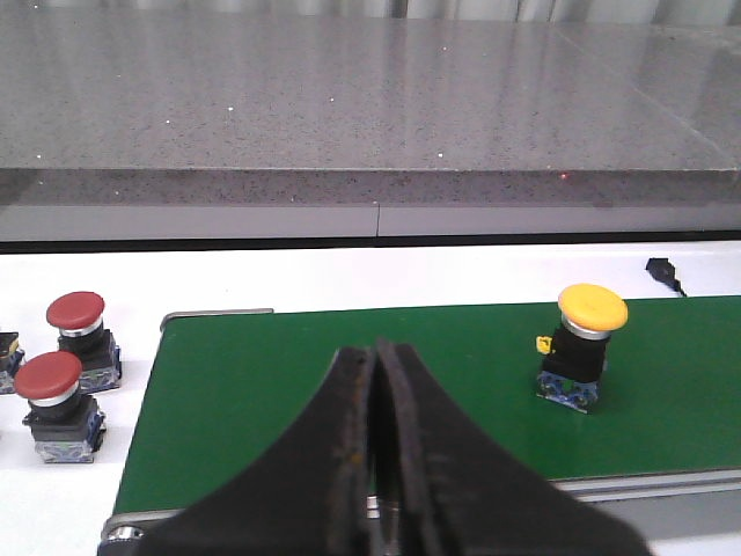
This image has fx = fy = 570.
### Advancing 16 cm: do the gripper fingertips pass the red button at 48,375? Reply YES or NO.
NO

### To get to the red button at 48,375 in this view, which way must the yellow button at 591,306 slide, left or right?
left

